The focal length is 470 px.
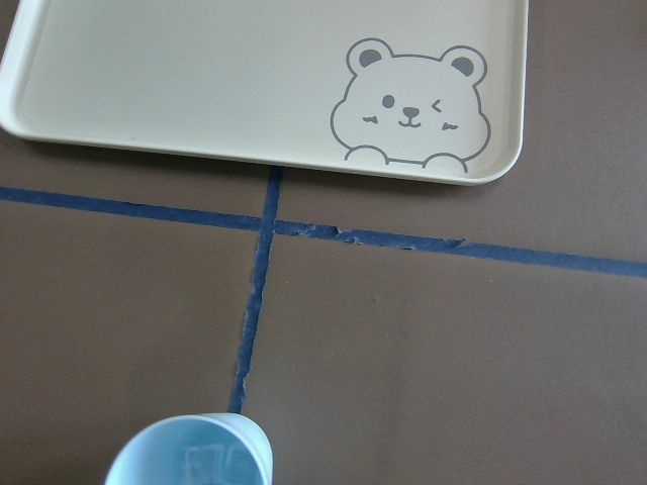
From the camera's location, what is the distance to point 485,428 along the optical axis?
0.958ft

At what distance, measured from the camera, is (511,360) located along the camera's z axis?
300mm

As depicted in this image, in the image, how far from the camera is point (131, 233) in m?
0.326

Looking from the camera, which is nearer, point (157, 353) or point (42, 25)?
point (157, 353)

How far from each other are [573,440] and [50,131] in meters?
0.414

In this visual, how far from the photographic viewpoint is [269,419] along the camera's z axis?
29.8 cm

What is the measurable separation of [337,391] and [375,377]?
0.026 meters

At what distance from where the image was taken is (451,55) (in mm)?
346

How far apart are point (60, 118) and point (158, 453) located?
0.249 metres

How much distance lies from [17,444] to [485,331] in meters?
0.311

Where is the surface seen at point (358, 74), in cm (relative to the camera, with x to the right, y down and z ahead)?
(2.5, -12.3, 34.5)

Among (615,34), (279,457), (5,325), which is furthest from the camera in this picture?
(615,34)

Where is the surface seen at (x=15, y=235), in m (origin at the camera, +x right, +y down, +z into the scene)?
(-0.218, -0.004, 0.329)

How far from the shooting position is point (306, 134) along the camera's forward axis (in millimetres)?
336

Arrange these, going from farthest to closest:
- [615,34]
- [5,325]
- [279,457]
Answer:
1. [615,34]
2. [5,325]
3. [279,457]

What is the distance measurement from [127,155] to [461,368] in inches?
10.81

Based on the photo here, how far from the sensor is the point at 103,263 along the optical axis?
0.323 meters

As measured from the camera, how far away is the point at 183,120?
341 mm

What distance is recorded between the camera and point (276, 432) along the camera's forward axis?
0.971 ft

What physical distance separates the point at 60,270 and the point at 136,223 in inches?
2.40

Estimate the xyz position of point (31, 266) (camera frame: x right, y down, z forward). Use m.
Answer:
(-0.204, 0.018, 0.324)

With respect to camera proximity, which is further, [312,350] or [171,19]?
[171,19]
